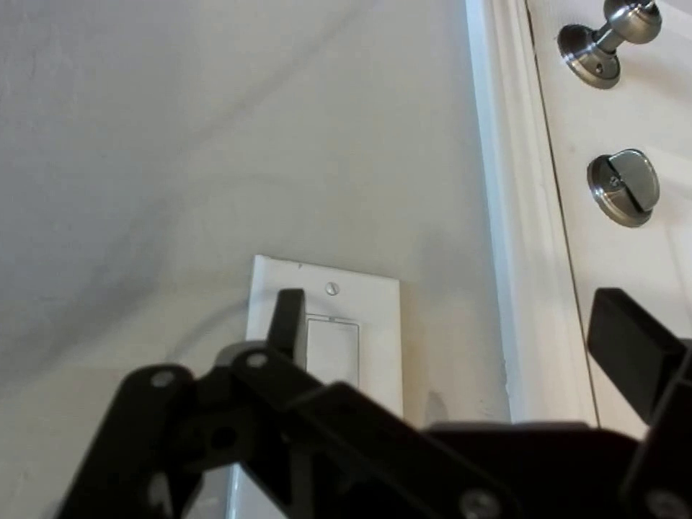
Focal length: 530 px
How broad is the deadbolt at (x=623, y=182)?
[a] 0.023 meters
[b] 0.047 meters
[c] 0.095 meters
b
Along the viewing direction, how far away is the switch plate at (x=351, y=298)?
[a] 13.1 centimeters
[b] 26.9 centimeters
b
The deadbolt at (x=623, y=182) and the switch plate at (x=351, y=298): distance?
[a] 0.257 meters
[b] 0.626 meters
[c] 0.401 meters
a
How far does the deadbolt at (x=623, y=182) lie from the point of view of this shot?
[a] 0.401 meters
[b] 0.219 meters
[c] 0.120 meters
a
